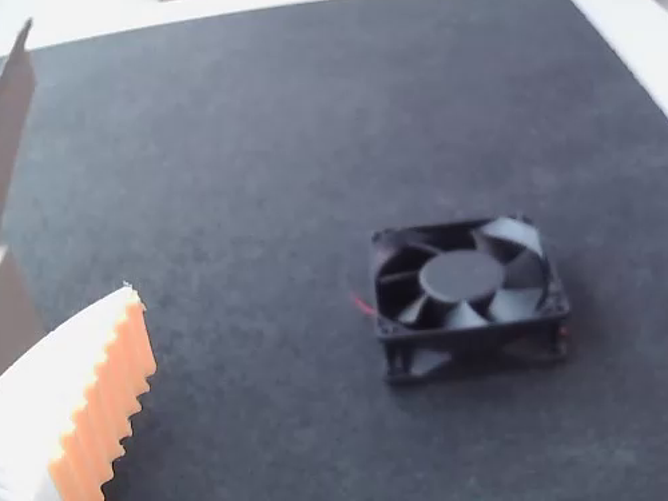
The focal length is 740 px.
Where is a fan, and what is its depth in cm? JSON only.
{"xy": [469, 294], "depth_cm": 36.3}
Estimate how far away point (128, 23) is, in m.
0.99
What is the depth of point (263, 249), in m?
0.47
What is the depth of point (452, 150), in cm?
55.9
